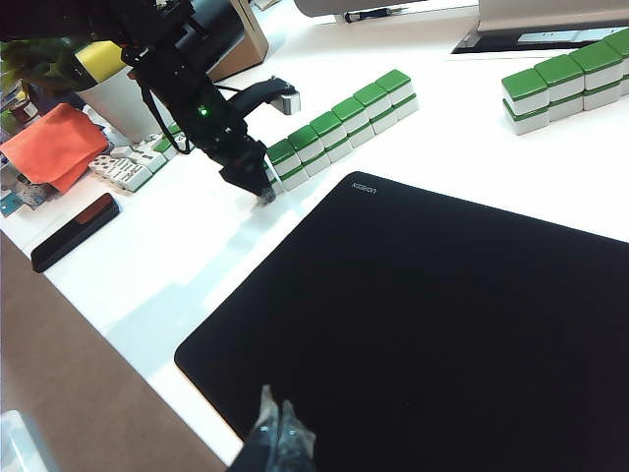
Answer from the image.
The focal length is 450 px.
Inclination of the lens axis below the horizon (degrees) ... 39°
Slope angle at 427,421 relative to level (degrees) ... 0°
